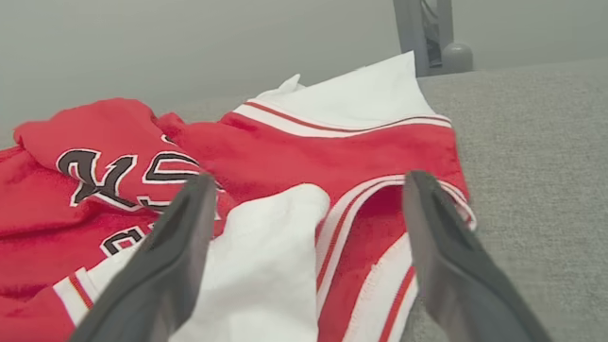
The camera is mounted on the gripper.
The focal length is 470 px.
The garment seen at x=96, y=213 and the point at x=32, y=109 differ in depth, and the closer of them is the garment seen at x=96, y=213.
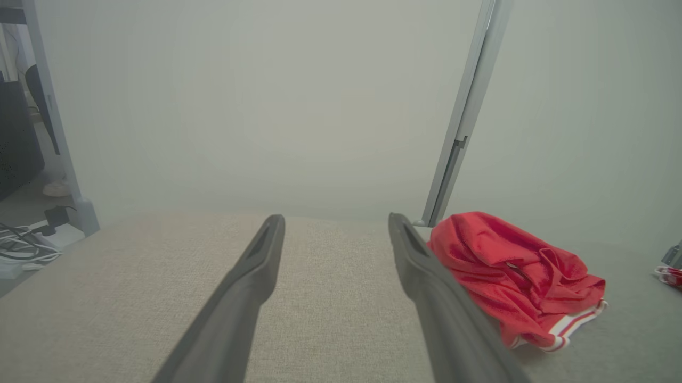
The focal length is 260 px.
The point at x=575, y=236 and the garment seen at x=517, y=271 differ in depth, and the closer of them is the garment seen at x=517, y=271.
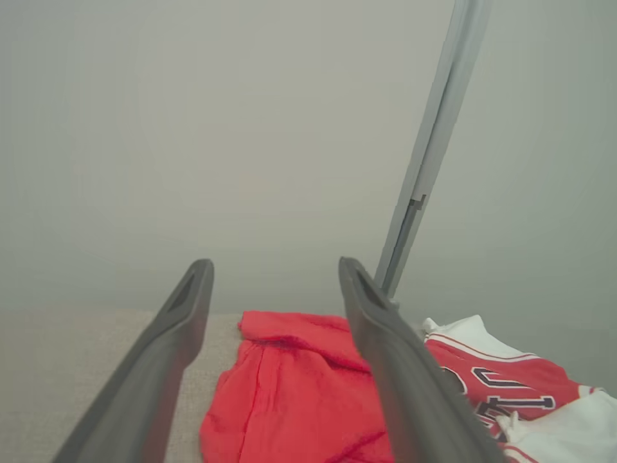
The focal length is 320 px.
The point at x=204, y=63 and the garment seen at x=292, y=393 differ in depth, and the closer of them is the garment seen at x=292, y=393.
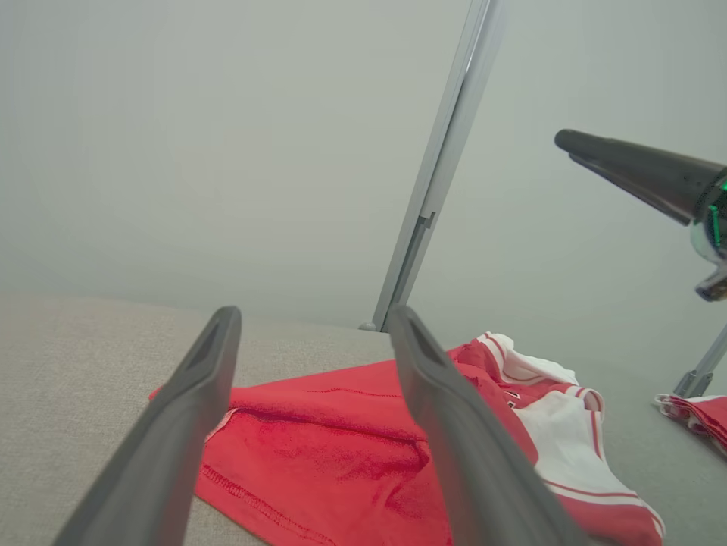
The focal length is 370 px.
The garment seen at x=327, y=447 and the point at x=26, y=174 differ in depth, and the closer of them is the garment seen at x=327, y=447.
